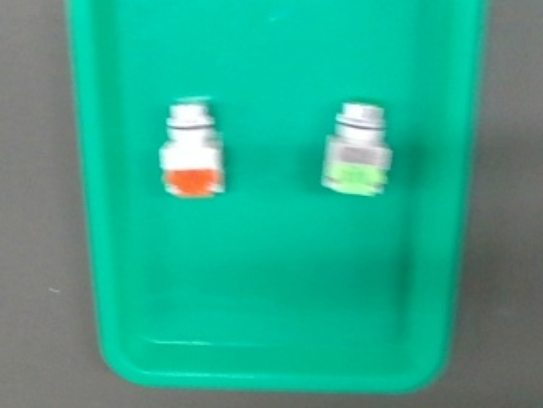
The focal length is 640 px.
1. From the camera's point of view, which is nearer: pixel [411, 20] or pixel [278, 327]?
pixel [411, 20]
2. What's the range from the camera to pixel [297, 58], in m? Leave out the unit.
0.45
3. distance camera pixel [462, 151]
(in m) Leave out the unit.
0.44
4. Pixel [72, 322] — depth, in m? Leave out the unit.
0.52
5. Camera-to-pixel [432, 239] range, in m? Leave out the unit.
0.46
